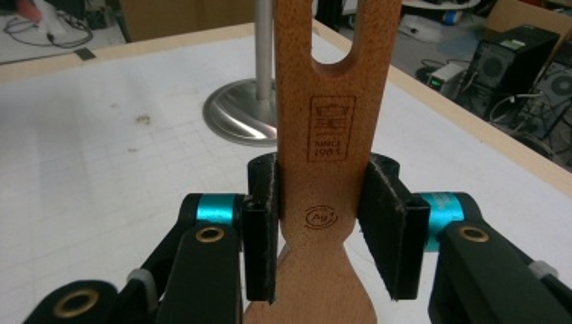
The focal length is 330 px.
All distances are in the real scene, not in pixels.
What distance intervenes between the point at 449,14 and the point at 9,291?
116.39 inches

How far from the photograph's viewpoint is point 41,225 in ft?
0.89

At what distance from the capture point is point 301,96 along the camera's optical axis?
0.267ft

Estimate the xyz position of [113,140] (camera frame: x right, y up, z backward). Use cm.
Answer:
(-18.7, 2.3, -35.7)

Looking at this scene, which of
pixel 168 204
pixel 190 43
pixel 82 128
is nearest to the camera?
pixel 168 204

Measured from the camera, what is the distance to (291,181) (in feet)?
0.31

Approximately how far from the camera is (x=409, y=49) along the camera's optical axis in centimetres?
216.4

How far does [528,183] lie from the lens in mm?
317

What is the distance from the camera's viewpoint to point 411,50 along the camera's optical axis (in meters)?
2.15

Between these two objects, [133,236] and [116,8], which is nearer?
[133,236]

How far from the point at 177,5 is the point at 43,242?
5.639 ft

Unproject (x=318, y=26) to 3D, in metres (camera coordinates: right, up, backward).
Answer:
(0.066, 0.273, -0.671)

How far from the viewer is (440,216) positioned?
80 mm

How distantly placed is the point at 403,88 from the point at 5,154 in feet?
1.57

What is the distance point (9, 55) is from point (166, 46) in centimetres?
159.5

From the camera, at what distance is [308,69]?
7.8 cm

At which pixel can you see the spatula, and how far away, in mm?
(329, 123), 86 mm

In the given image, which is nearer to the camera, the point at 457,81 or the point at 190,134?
the point at 190,134
